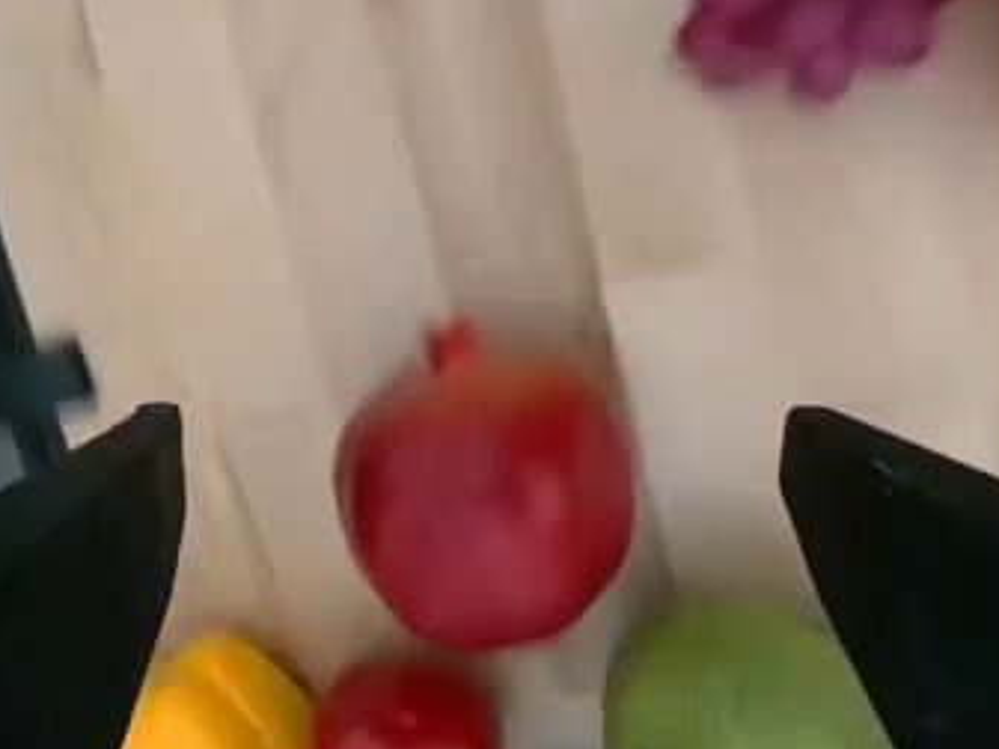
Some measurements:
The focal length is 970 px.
1. If I want the jaws centered on the yellow pepper at (221, 726) vertically in the wrist view, how far up or down do I go?
Down by 18.6cm
2. Does reaching the green fruit at (747, 708) mean moving the hand left or right?
Right
3. To grab the yellow pepper at (221, 726), do I steer left or right?
Left
4. 6.3cm forward along the gripper axis — would that still leave it short of the yellow pepper at (221, 726)? True or false?
True
5. Question for the scene: gripper goes 12cm ahead in its facing direction — is the green fruit at (747, 708) still beyond it? True or false?
False
6. Distance the end effector must still advance to draw even with the dark red fruit at (486, 491)?
10.0cm
7. Does the hand's line of travel pass the dark red fruit at (486, 491) at a distance of 5cm or less? True or false?
False
8. wrist camera: gripper needs up or down to point at the green fruit at (747, 708)?
Down
